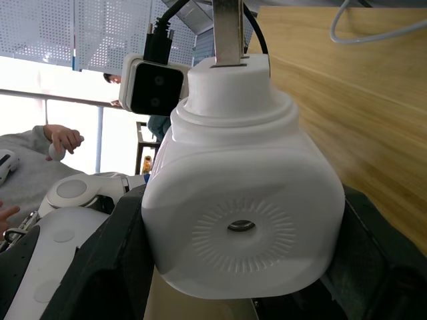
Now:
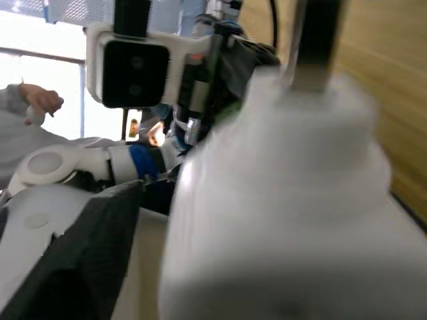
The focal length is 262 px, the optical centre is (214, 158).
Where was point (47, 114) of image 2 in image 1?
[66, 151]
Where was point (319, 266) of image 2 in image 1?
moved
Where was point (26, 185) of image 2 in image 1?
[54, 208]
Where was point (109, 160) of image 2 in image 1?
[127, 186]
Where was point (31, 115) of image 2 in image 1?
[53, 153]
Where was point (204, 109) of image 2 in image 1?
hidden
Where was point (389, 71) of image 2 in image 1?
[374, 102]
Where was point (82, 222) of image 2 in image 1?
on the gripper
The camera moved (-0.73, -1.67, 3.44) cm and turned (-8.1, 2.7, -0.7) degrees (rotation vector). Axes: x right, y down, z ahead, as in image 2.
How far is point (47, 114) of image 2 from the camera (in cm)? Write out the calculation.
Match in image 1: (66, 151)
Lens distortion: small
With the camera's turn undone = (66, 151) rotated by (8.1, -2.7, 0.7) degrees = (47, 111)
Parallax in y = 111 − 114 = -3 px, too small to triangulate
Depth ≈ 86.6 cm
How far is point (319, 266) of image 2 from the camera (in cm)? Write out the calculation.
Match in image 1: it moved, so can't triangulate
Depth ≈ 6.8 cm
